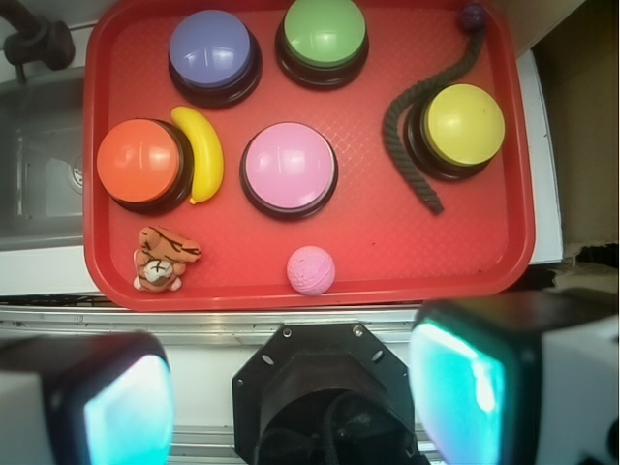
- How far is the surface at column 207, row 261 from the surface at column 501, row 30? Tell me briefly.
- ~35.3 cm
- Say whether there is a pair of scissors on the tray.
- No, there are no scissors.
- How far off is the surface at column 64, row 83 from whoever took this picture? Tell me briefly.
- Its depth is about 29.8 cm.
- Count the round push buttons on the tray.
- There are five round push buttons on the tray.
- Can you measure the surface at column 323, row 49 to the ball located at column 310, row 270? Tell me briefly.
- It's about 18.8 cm.
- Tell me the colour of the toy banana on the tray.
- The toy banana is yellow.
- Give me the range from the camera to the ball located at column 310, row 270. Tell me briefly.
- It's 25.8 cm away.
